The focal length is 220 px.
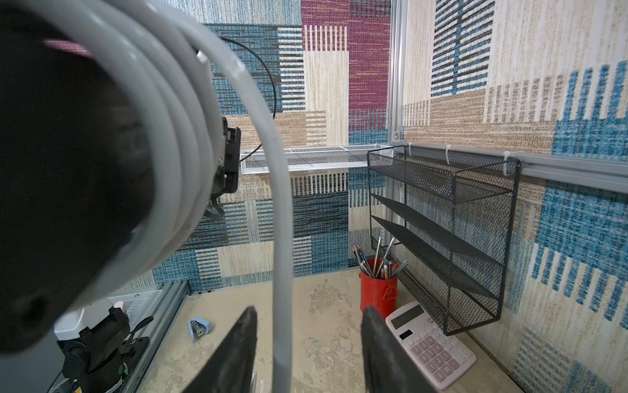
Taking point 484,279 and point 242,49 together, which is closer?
point 484,279

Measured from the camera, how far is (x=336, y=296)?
64.7cm

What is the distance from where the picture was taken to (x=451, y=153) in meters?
0.491

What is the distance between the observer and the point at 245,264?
0.783 m

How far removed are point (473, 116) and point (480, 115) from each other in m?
0.017

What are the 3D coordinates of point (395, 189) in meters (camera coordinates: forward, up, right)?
(0.762, 0.016, 0.294)

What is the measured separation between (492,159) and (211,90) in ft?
1.590

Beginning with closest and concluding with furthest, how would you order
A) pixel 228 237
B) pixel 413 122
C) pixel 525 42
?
pixel 525 42 < pixel 413 122 < pixel 228 237

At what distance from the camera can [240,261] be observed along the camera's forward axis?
778 mm

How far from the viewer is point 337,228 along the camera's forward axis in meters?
0.808

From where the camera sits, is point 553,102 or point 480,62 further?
point 480,62

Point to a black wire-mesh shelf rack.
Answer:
(442, 238)

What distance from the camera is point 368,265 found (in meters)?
0.543

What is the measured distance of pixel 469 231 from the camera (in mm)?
484

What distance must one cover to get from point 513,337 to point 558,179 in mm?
308

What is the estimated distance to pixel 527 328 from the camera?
1.331 feet

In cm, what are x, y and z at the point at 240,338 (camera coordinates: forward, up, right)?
(7.4, -4.5, -2.4)

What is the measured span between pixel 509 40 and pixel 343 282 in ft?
2.136

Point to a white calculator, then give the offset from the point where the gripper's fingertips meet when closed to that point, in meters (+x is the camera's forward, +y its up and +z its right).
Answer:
(432, 351), offset (0.361, -0.251, 0.252)
